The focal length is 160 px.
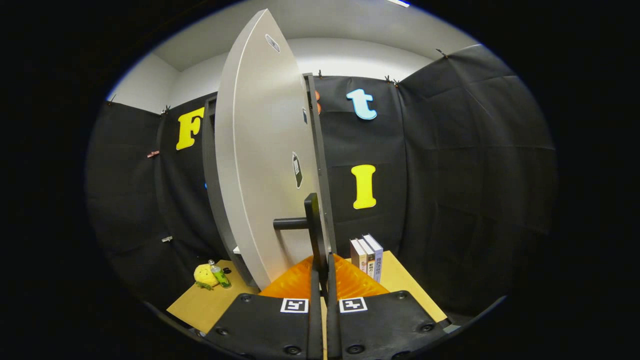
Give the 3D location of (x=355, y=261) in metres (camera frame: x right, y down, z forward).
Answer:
(0.133, 0.365, 0.618)

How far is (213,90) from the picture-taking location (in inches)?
31.40

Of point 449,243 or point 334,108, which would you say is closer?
point 449,243

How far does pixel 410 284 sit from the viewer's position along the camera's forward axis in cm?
53.6

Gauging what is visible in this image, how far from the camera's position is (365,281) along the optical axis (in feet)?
0.300

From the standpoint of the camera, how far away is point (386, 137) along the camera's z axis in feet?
3.209

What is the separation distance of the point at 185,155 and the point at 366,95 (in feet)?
4.264

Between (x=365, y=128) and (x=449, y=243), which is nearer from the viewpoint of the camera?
(x=449, y=243)

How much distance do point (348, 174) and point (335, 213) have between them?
0.936 feet

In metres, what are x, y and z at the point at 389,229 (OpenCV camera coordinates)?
(0.455, 0.344, 1.039)

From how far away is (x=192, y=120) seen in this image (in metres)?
0.753

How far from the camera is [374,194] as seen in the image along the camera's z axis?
1004 millimetres

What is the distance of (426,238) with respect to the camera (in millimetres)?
871

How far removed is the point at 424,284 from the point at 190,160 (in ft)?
6.106

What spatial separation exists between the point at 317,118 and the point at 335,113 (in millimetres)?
598

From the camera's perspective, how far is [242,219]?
9.8 centimetres

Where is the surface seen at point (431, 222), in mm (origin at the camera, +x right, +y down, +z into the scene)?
(671, 259, 843)

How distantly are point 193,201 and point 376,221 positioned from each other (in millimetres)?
1200

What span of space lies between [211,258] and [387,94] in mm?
1832

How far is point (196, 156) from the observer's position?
2.558 feet
